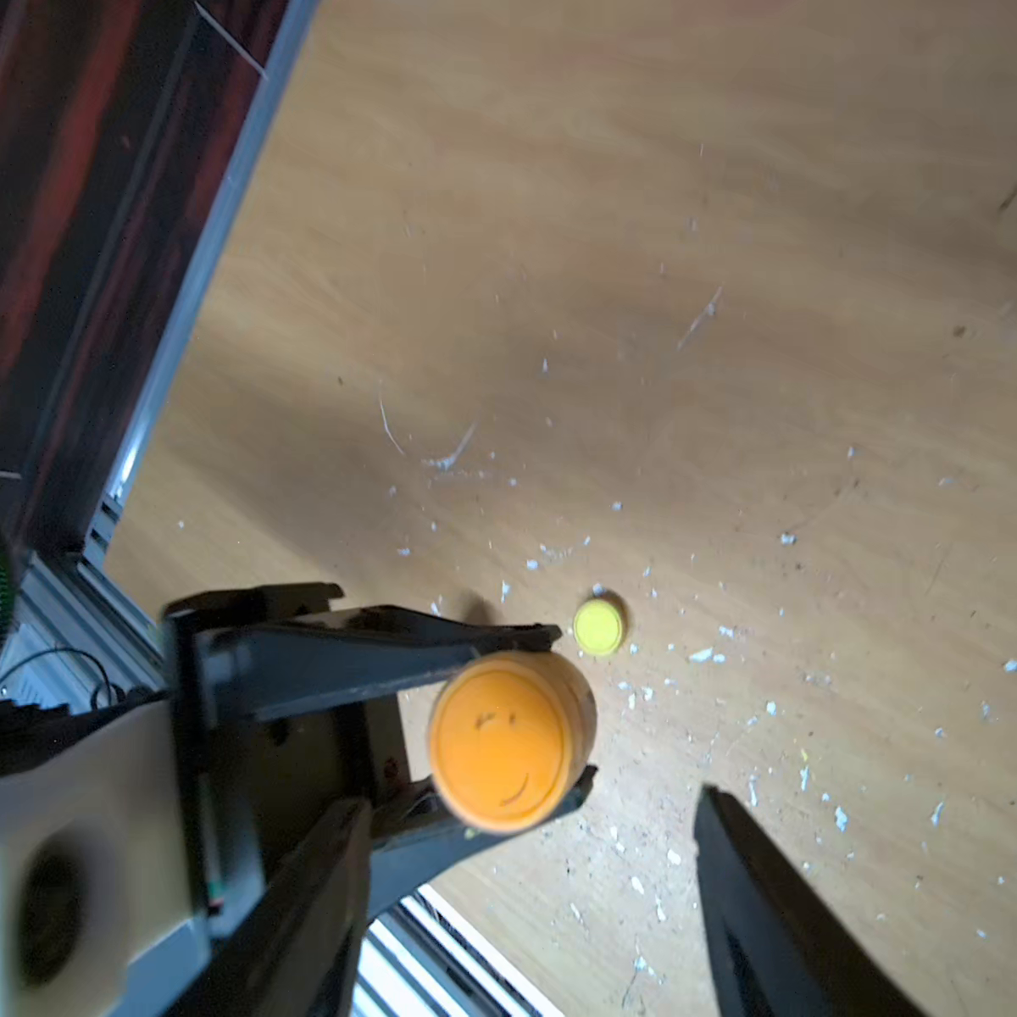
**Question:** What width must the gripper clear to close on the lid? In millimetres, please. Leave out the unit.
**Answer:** 31

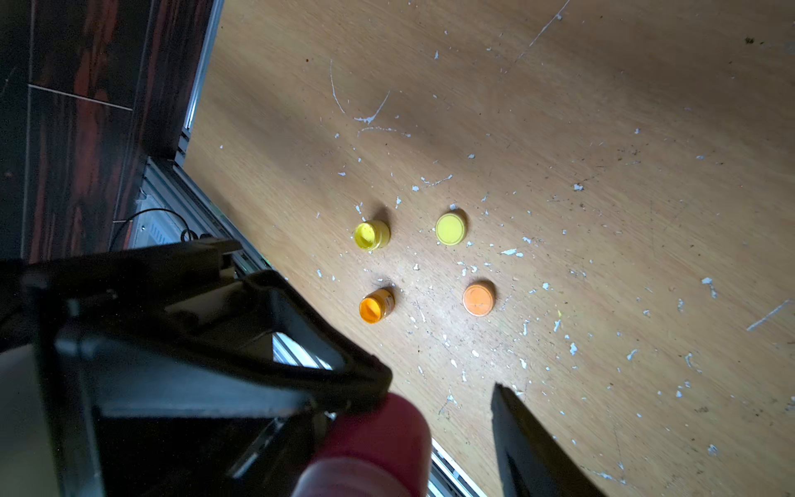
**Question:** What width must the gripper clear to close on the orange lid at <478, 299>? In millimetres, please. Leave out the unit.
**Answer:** 34

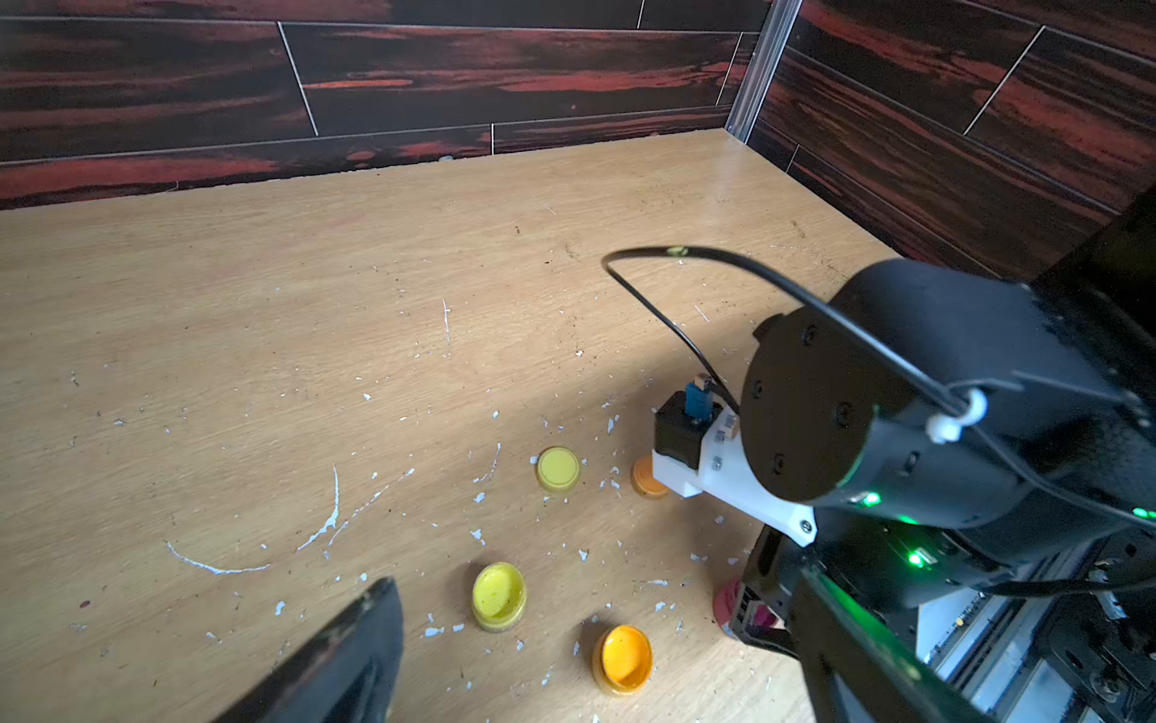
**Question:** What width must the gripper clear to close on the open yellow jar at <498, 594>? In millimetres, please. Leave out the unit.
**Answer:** 33

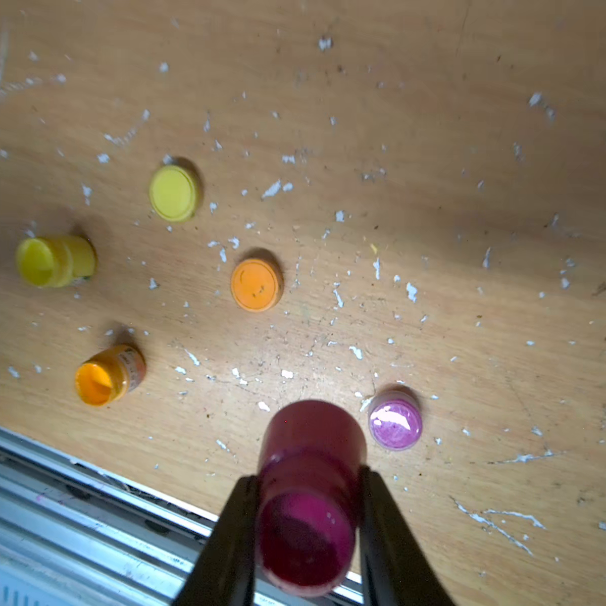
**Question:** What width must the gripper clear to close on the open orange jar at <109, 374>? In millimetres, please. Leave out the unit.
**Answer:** 33

